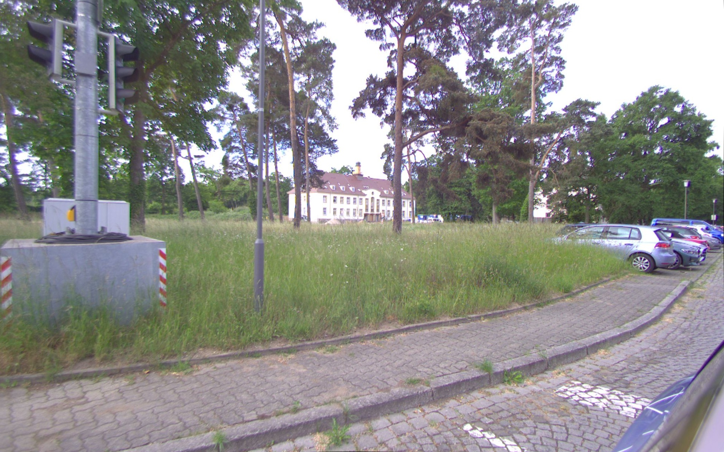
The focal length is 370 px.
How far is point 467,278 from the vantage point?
6279 millimetres

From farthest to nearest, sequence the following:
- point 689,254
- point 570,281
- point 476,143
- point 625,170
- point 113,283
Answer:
1. point 625,170
2. point 476,143
3. point 689,254
4. point 570,281
5. point 113,283

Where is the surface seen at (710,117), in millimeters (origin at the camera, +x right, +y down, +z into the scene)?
(60269, -17149, 63807)

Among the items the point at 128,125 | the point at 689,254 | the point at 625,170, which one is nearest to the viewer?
the point at 689,254

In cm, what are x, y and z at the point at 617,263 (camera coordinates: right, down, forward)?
(685, 105, 985)

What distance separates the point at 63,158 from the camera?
14.3m

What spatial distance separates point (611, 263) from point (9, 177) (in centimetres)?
9352

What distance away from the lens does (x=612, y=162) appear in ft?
211

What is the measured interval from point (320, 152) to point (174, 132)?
40.6 meters

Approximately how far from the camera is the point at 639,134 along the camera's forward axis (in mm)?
68131

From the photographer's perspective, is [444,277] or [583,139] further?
[583,139]

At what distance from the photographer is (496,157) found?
1655 cm

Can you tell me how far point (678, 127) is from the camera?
6527cm

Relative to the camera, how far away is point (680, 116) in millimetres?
66853

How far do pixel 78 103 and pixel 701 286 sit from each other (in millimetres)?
12886

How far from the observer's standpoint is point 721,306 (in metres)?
6.96

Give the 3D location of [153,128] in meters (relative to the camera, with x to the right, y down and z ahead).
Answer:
(-8.87, -3.91, 16.28)

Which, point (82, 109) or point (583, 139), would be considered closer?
point (82, 109)

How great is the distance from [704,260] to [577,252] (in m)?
11.0

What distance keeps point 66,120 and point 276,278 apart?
12246 millimetres

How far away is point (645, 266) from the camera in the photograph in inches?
444

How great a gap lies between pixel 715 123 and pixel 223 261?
9015cm

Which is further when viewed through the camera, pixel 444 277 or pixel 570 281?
pixel 570 281
